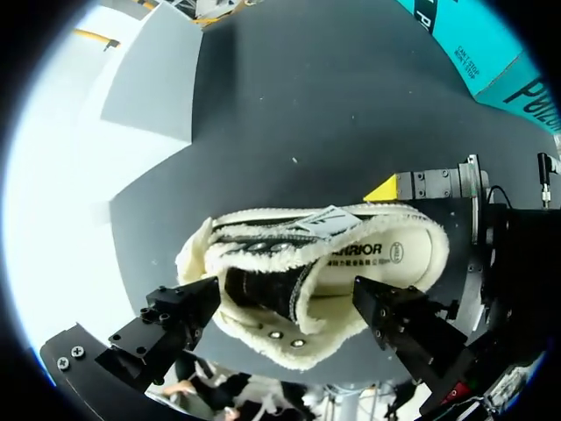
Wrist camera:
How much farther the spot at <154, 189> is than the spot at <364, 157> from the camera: nine centimetres.
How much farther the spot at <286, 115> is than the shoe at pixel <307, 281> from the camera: seven centimetres.
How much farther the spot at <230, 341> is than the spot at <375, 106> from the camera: eight centimetres.
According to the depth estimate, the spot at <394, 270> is thirteen centimetres from the camera.
